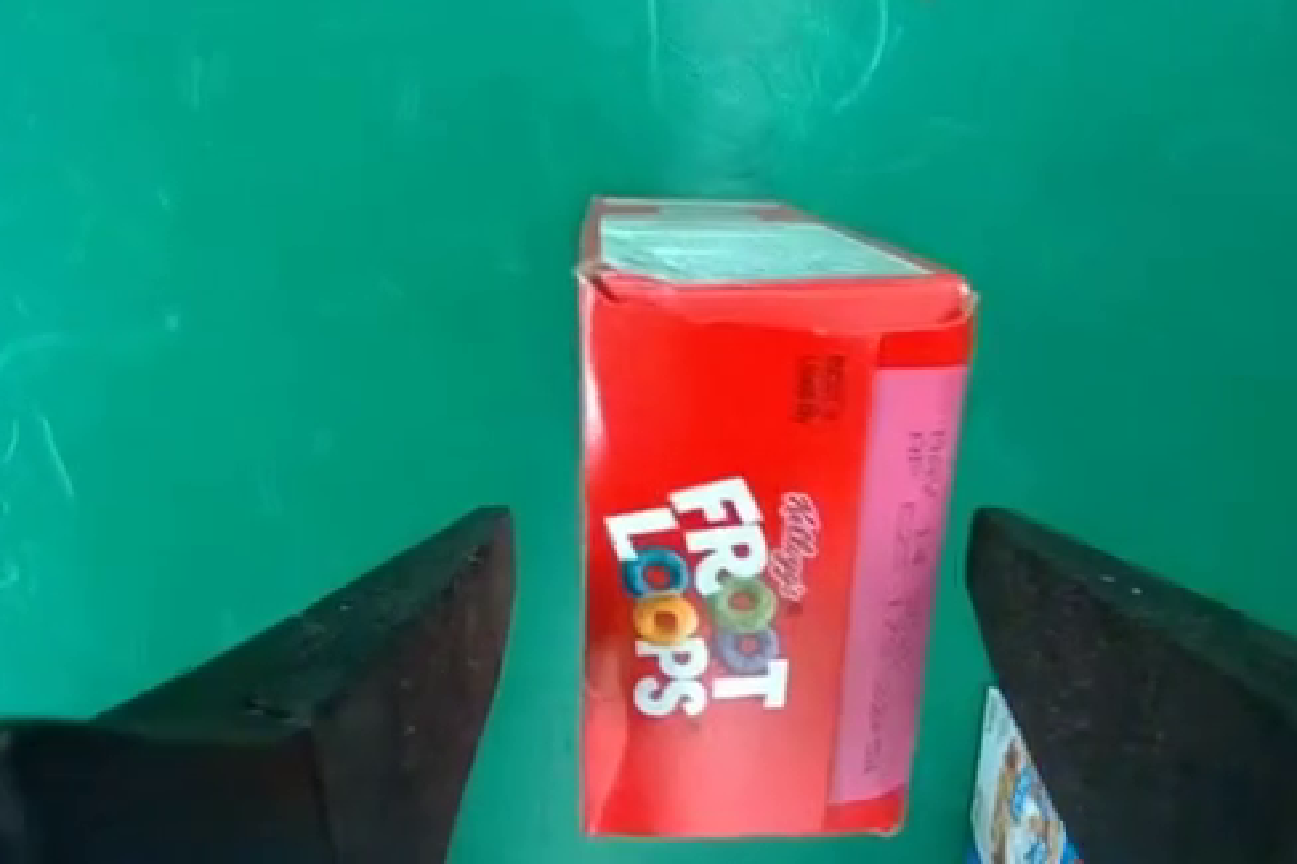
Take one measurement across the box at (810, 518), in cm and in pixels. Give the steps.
Physical size ≈ 4.0 cm
Edges: (586, 518), (944, 518)
Size in pixels = 944 - 586 = 358 px
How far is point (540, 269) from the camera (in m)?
0.207
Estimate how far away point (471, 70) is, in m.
0.194
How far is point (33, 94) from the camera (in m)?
0.186
